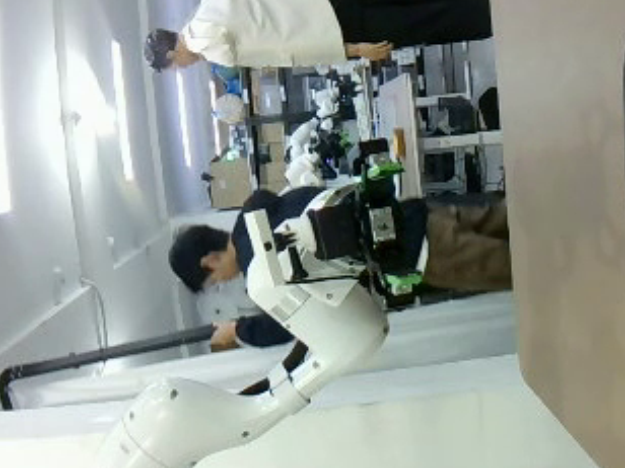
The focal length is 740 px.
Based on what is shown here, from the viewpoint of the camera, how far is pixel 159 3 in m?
6.29

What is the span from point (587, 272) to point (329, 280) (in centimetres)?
26.8

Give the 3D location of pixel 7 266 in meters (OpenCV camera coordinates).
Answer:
(-1.458, 0.131, 3.270)

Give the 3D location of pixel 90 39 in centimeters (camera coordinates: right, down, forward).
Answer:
(-151.6, -132.0, 468.0)

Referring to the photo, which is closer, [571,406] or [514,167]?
[571,406]

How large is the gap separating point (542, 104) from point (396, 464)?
1.32 m

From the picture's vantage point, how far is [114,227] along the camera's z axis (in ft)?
16.01

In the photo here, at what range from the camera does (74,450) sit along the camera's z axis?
6.103 feet

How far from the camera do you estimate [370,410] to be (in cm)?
185.9

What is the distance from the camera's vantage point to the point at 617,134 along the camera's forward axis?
604 mm

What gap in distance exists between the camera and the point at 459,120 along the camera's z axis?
149.87 inches

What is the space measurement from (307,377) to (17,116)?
3186mm

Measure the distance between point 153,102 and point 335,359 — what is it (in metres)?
5.50

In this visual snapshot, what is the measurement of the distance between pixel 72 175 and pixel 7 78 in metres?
0.87

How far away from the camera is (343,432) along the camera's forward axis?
186.0cm

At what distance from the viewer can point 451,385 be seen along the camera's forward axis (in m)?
1.90

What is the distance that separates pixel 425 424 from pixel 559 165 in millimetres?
1250

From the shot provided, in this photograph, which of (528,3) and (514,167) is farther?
(514,167)

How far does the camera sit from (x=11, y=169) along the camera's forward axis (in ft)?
11.19

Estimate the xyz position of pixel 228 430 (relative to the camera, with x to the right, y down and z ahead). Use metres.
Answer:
(-0.099, 0.223, 0.809)
